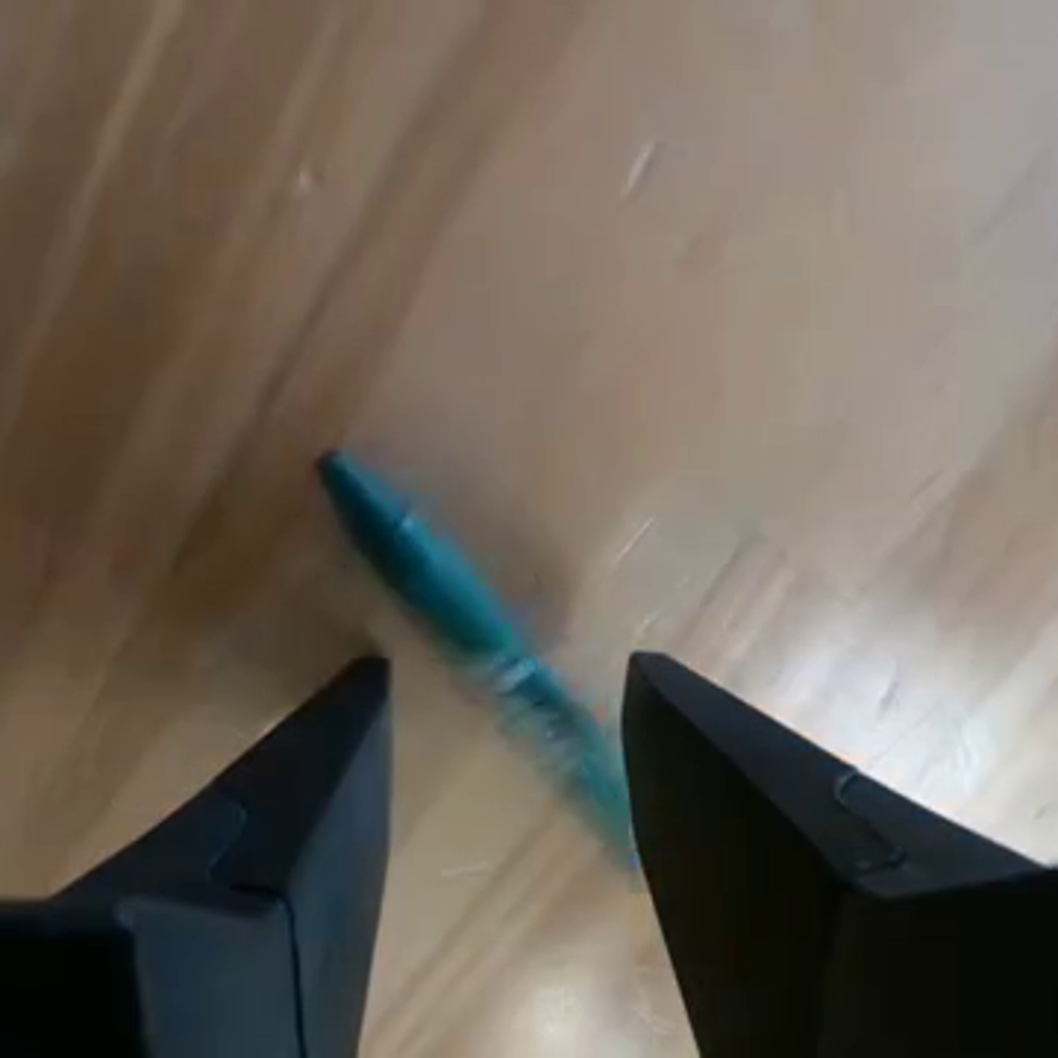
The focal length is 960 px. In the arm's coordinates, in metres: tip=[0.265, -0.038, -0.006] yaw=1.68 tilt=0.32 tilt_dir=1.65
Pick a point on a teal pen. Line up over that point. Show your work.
Teal pen: at (439, 589)
Going straight down, the gripper lands at: (480, 673)
Offset right in the image ≈ -0.006 m
Offset up in the image ≈ 0.012 m
Image right, in the arm's axes = (cos(yaw), sin(yaw)) = (cos(1.68), sin(1.68)) = (-0.109, 0.994)
Image up, in the arm's axes = (-sin(yaw), cos(yaw)) = (-0.994, -0.109)
Move = offset right * image right + offset up * image up = -0.006 * (-0.109, 0.994) + 0.012 * (-0.994, -0.109) = (-0.011, -0.007) m
Target = tip + move = (0.265, -0.038) + (-0.011, -0.007) = (0.254, -0.045) m
Distance to move = sqrt((-0.011)^2 + (-0.007)^2) = 0.013 m
Lined up before moving (within 0.02 m)? 0.013 < 0.02, so yes
